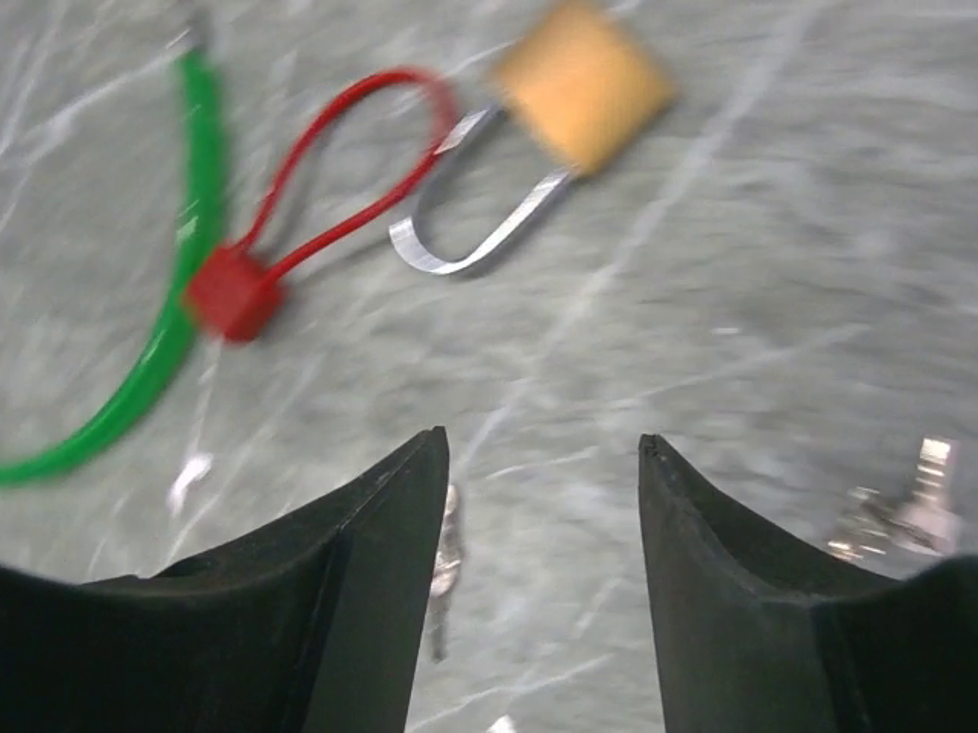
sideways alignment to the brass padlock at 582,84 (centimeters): 1.2 to the right
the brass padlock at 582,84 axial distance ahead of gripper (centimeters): 14.9
